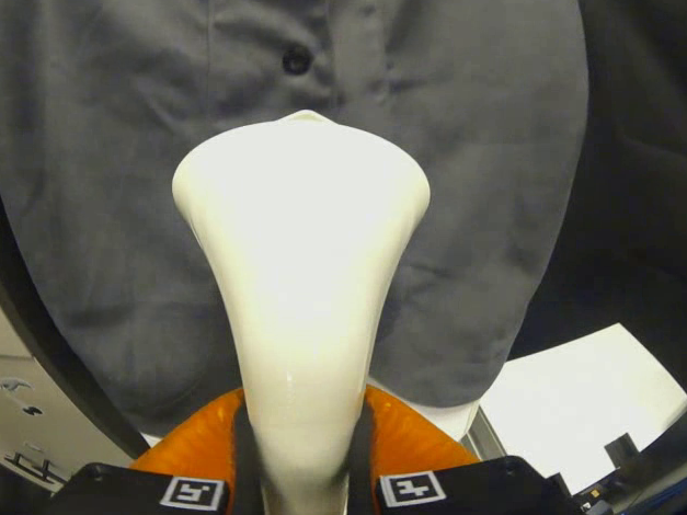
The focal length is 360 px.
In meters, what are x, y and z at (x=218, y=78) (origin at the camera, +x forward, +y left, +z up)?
(0.172, 0.069, 0.117)

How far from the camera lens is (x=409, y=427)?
101 mm

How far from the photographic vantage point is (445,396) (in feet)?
0.877

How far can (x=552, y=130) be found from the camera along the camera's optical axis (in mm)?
204

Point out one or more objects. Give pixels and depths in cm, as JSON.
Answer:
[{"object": "dark grey buttoned shirt", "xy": [142, 103], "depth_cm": 16.5}, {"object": "white tabletop", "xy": [581, 397], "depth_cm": 55.4}, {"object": "white garment steamer", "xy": [301, 266], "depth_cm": 11.3}]

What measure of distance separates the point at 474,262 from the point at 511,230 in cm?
3.6

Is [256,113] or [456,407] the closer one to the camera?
[256,113]

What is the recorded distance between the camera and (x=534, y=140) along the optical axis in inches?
8.13

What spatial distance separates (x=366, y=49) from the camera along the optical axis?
0.179m

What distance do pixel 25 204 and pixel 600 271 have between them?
1.281 m

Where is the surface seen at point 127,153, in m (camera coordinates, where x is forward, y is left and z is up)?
(0.174, 0.125, 0.069)

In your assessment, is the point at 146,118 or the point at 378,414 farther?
the point at 146,118

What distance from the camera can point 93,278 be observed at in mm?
193

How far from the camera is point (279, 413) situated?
105mm

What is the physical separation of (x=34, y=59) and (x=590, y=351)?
103.2cm

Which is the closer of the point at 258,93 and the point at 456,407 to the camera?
the point at 258,93

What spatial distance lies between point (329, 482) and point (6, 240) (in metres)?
0.294

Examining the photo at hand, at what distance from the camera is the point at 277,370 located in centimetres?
10.9
